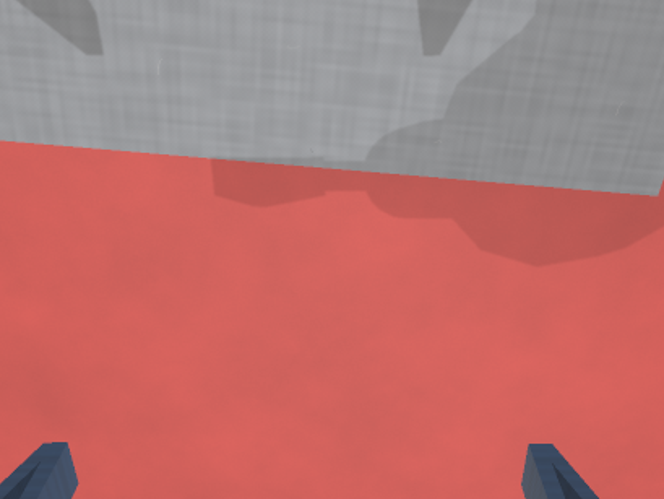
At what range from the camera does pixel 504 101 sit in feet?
0.729

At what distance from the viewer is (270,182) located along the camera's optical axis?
0.239m

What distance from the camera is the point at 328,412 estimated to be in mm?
291

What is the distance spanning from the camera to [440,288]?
259 mm

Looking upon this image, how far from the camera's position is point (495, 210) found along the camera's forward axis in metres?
0.243

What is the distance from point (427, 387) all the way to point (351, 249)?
3.07 inches

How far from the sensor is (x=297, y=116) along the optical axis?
0.227 meters

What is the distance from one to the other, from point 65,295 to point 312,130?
0.411 ft

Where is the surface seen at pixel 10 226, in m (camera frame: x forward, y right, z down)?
(0.251, -0.126, -0.009)

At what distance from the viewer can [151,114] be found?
8.96 inches

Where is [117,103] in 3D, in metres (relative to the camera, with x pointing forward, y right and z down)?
(0.226, -0.076, -0.052)

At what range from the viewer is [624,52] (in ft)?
0.701

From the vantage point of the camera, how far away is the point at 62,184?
24.2 cm

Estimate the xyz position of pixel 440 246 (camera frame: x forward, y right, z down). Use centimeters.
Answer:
(25.0, 4.3, -0.1)
